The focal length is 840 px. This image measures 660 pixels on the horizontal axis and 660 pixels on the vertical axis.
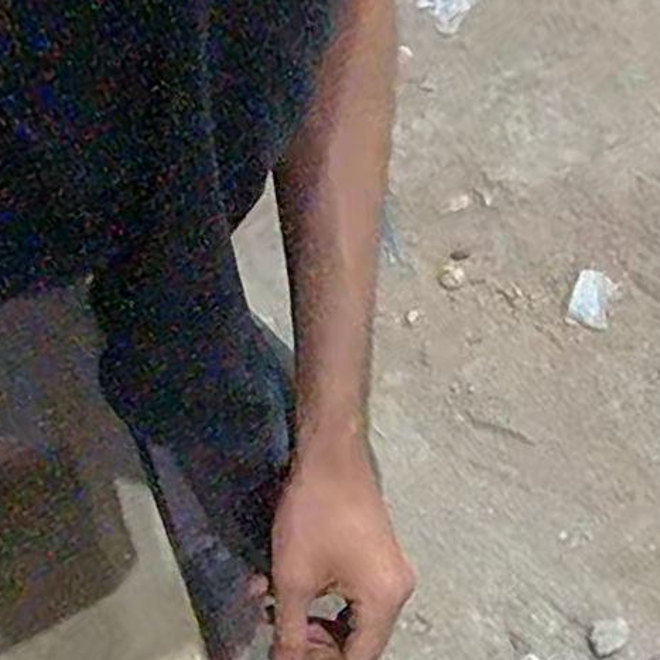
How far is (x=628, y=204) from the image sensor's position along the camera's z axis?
2.507ft

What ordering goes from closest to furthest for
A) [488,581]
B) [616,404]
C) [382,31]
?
[382,31], [488,581], [616,404]

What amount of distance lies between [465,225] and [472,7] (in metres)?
0.283

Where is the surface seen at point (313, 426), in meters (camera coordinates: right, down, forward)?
(-0.009, 0.052, 0.451)

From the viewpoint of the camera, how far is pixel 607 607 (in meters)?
0.577

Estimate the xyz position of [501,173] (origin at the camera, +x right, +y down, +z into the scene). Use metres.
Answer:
(0.159, -0.145, 0.784)

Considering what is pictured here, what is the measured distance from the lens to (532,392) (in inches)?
26.56

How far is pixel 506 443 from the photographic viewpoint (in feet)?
2.138

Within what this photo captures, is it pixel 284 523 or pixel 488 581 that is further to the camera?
pixel 488 581

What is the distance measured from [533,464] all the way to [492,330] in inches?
4.89

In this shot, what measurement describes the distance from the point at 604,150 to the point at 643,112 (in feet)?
0.220

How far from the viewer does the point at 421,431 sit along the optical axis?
2.153 feet

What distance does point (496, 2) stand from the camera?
0.915 metres

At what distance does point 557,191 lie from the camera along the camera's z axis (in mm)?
770

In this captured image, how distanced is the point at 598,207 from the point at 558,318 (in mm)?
127

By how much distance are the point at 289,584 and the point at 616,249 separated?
1.471 feet

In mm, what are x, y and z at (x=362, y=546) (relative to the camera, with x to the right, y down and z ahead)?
(18, 116, 447)

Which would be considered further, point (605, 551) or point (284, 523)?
point (605, 551)

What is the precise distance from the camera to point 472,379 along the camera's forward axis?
68.2 cm

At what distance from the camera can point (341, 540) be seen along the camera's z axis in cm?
44.6

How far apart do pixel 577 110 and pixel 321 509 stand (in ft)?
1.780

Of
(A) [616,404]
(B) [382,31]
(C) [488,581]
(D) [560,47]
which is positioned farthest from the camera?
(D) [560,47]

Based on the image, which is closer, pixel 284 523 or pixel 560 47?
pixel 284 523
